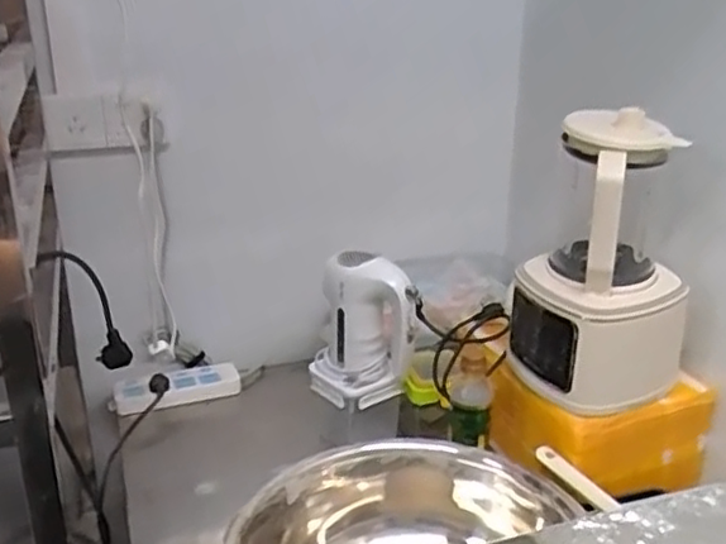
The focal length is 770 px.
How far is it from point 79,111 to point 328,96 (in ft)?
1.974

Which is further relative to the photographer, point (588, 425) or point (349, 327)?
point (349, 327)

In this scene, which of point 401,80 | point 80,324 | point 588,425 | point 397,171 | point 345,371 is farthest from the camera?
point 397,171

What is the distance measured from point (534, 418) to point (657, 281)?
274 mm

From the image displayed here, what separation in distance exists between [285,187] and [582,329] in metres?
0.928

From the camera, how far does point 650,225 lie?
1.011 metres

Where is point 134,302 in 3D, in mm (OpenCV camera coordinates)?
(-384, 52, 1302)

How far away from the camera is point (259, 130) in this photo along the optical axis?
1551 mm

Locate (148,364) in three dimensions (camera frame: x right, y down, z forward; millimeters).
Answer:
(-367, 159, 1324)

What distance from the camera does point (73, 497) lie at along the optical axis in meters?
1.323

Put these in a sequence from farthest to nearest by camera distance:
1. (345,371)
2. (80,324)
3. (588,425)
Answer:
(80,324)
(345,371)
(588,425)

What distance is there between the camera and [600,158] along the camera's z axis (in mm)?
863

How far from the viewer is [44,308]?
0.914 m

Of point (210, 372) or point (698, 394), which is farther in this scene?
point (210, 372)

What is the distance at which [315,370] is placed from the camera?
1.163 metres

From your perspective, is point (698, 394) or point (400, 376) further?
point (400, 376)

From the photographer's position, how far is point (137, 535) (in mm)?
1200

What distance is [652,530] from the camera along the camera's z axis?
308mm

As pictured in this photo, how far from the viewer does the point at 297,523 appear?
79.7 cm

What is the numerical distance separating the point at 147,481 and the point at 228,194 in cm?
67.1

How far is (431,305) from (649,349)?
0.425 m

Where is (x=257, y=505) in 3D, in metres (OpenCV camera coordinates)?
(-0.115, 0.254, 0.842)

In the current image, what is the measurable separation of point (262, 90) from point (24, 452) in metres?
0.930
